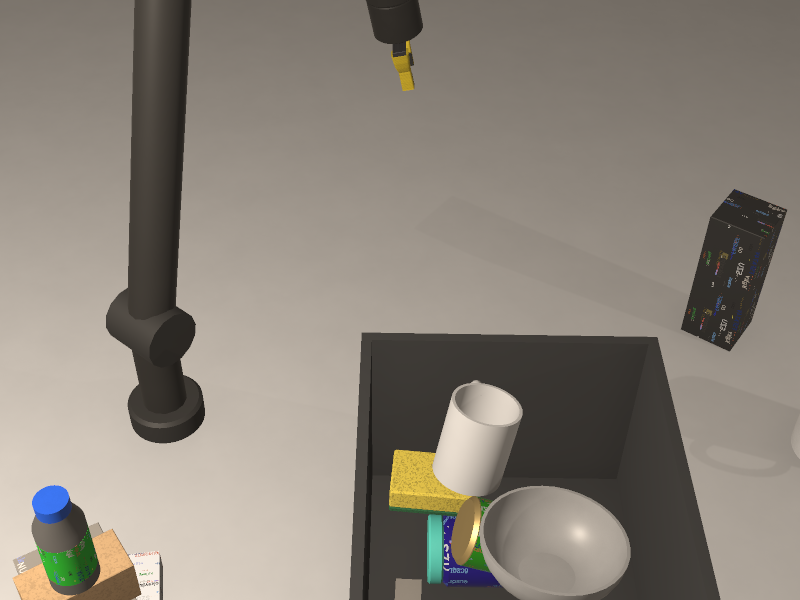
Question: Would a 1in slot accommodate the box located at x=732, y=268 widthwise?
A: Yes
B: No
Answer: B

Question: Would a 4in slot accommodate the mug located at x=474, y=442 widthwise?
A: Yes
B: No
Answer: A

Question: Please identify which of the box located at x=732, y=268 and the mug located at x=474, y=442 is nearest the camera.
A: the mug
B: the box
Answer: A

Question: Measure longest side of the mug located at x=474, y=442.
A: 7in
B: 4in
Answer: B

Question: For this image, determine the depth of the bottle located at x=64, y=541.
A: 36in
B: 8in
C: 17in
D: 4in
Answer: A

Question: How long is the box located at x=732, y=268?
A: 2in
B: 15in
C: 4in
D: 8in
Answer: D

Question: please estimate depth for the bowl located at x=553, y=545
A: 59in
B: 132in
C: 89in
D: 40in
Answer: D

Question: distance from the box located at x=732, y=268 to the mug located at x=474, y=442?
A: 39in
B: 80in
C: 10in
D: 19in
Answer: D

